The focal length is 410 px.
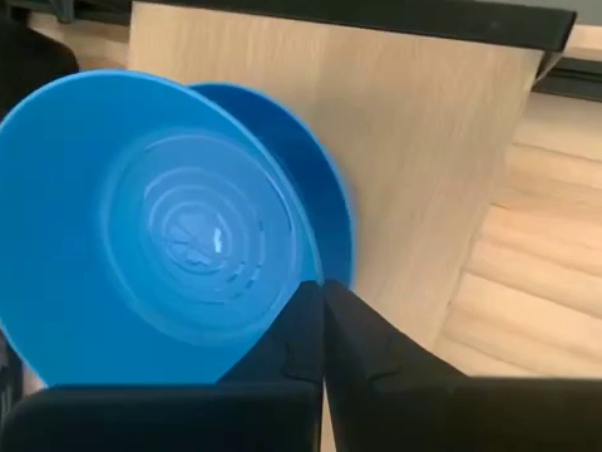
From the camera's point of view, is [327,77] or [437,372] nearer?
[437,372]

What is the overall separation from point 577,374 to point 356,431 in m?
0.29

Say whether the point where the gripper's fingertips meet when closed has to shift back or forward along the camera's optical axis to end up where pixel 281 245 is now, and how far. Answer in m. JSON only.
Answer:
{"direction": "forward", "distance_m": 0.028}

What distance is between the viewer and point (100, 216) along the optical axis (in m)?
0.15

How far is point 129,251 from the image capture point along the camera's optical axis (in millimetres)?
155

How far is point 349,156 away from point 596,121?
18.4cm

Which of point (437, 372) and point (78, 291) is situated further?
point (78, 291)

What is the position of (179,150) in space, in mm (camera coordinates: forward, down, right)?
(139, -26, -42)

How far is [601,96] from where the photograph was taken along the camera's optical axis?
0.25 metres

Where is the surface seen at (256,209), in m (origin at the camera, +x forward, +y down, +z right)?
(0.138, -0.006, -0.015)

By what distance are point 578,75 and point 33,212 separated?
29.7 centimetres

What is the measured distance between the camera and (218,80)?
198 millimetres

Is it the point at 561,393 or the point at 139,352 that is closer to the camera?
the point at 561,393

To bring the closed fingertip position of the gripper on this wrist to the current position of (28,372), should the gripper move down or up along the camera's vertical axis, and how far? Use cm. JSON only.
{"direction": "down", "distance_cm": 20.1}

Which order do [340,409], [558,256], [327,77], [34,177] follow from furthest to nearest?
[558,256] → [327,77] → [34,177] → [340,409]

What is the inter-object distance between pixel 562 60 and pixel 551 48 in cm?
16.9

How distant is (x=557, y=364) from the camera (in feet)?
0.96

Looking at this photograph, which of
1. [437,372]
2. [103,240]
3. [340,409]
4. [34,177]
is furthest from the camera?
[103,240]

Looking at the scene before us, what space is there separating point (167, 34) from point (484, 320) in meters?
0.28

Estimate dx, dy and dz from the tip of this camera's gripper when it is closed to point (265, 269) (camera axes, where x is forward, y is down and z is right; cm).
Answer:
(3.2, -0.4, -1.8)

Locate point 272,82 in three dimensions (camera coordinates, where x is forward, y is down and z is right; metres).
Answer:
(0.187, -0.066, -0.013)

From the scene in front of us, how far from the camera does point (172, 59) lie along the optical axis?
0.21m

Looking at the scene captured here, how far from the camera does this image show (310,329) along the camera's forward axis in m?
0.07

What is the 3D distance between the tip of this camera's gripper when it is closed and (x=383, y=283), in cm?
8.1

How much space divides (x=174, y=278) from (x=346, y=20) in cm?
11.3

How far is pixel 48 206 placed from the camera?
13.9 cm

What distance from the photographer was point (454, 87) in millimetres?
156
